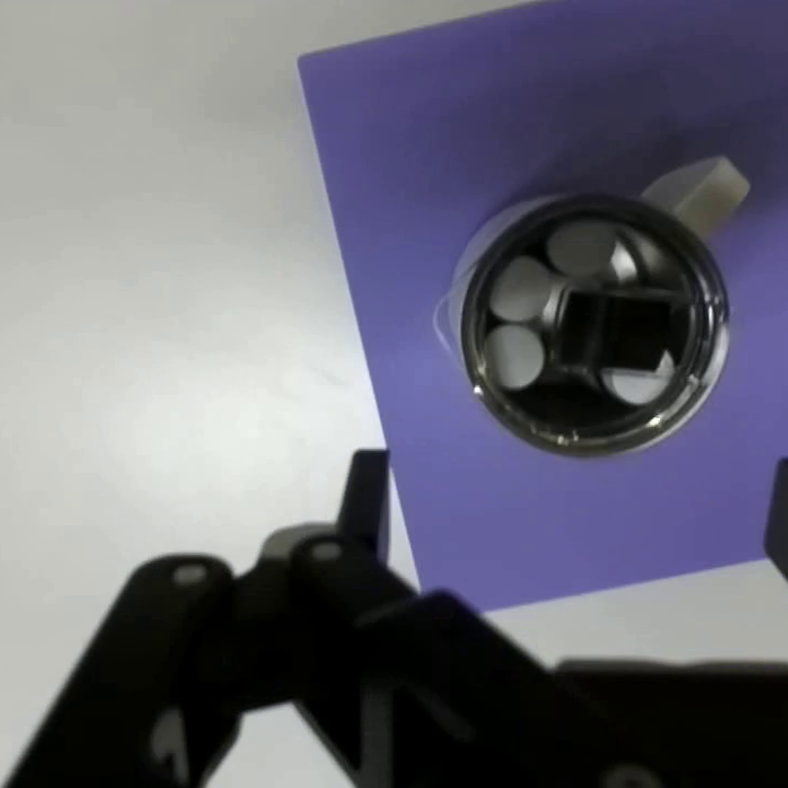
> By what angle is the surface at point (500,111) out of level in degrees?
1
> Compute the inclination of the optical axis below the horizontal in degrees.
76
